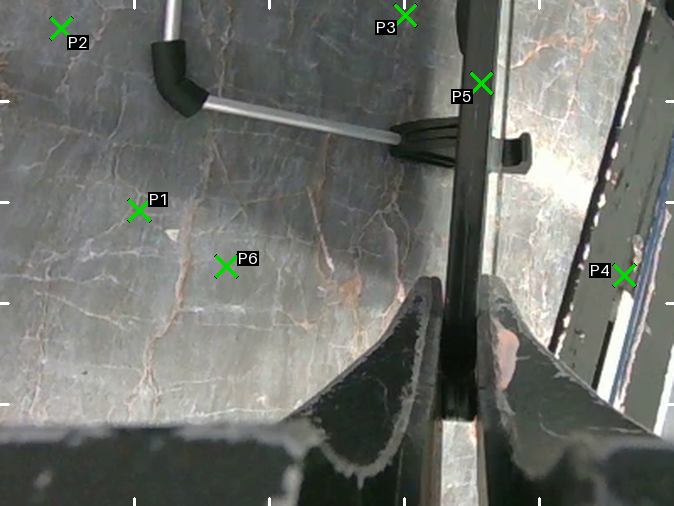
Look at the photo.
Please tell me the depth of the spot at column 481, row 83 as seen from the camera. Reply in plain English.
Somewhere near 0.115 m.

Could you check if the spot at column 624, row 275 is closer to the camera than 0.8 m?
yes

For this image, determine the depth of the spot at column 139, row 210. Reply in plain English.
It's about 0.251 m away.

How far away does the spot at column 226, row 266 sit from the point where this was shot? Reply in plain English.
It's about 0.270 m away.

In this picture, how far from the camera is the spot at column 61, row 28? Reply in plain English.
0.234 m from the camera.

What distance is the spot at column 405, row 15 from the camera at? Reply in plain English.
Depth: 0.312 m.

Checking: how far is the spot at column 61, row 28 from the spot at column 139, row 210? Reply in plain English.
Around 0.060 m.

